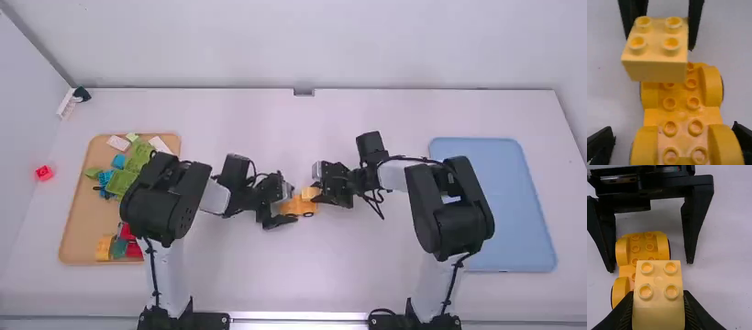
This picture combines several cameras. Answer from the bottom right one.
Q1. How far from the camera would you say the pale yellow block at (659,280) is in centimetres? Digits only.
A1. 8.9

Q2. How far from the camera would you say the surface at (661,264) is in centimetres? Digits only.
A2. 9.6

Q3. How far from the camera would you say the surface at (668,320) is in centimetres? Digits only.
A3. 8.0

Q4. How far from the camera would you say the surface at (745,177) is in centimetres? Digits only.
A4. 26.3

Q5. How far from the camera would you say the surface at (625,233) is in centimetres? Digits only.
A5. 18.4

